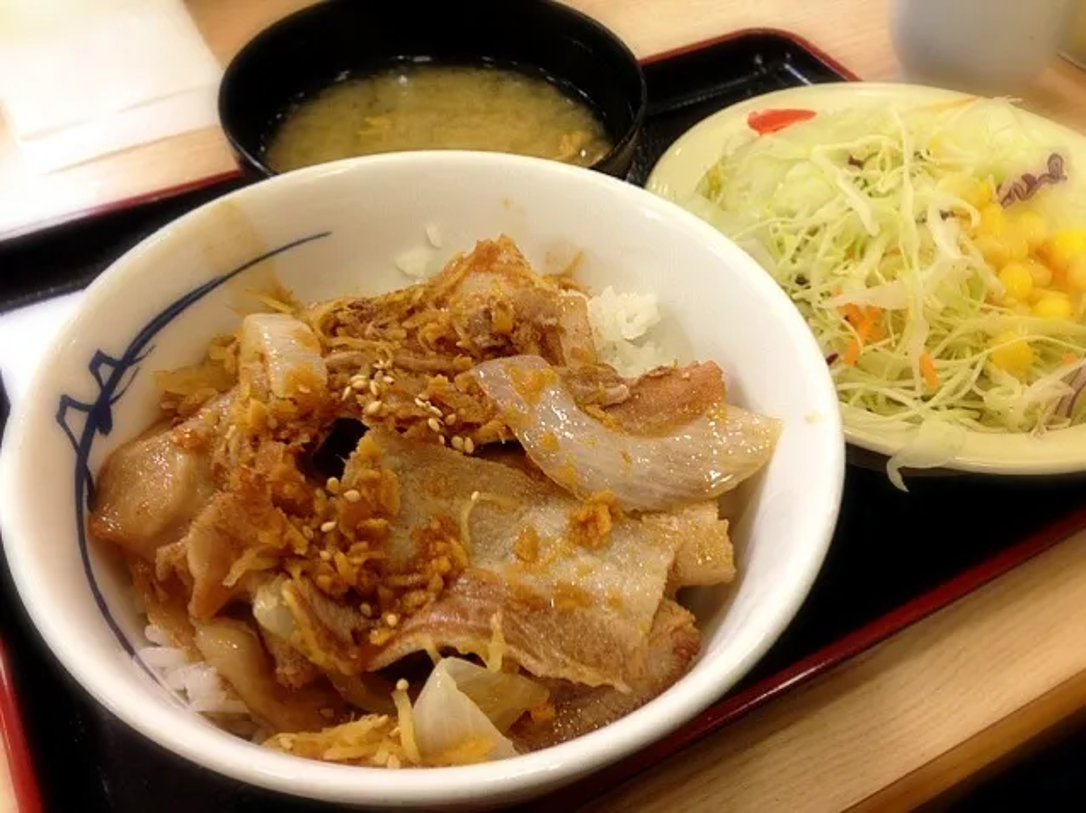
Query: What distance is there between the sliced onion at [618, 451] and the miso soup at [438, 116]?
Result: 6.4 inches
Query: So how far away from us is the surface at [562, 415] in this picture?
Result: 11.5 inches
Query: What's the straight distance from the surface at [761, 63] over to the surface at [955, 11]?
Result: 2.3 inches
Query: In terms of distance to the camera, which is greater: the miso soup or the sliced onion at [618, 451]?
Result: the miso soup
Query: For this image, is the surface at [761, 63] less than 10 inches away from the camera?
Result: no
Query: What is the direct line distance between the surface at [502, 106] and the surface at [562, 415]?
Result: 6.1 inches
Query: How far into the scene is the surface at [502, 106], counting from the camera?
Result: 16.6 inches
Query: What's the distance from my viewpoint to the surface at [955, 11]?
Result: 17.6 inches
